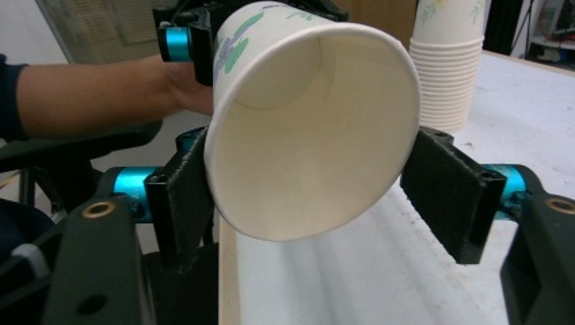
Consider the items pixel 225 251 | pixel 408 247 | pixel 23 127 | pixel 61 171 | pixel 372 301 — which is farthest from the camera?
pixel 61 171

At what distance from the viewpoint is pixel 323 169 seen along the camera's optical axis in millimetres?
124

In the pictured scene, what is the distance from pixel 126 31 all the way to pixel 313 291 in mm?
2682

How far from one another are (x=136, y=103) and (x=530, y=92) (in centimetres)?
50.6

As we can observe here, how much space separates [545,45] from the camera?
2.19m

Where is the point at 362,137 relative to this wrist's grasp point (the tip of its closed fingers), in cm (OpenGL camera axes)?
(2.0, 1.6, -0.2)

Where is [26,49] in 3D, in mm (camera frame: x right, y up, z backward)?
(-1741, 754, -1957)

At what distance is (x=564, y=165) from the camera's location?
0.876 feet

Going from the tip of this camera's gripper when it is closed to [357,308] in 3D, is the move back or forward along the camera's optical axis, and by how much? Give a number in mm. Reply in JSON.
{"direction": "forward", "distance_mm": 72}

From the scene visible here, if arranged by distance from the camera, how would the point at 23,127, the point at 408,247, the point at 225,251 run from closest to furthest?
the point at 408,247, the point at 225,251, the point at 23,127

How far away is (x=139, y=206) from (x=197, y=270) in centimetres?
29.9

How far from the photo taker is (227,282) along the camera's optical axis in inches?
8.44

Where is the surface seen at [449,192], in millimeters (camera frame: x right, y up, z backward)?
(44, -8, -80)

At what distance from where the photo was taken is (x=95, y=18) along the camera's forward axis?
7.139 ft

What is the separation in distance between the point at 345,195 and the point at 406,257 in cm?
12.8

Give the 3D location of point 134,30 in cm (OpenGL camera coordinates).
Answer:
(-119.4, 103.4, -229.6)

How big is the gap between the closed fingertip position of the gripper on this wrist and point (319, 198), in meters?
0.009

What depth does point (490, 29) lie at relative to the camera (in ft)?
6.74

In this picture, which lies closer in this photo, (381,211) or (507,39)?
(381,211)

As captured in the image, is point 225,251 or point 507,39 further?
point 507,39

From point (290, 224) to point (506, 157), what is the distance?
28.6 cm

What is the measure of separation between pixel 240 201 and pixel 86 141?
0.38 metres

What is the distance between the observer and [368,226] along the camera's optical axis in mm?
240

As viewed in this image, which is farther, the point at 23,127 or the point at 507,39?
the point at 507,39

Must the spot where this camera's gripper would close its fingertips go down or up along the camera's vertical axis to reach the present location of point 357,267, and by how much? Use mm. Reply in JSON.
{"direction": "down", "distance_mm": 68}

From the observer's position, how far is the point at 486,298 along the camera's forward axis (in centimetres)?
17.7

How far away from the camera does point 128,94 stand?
0.32 m
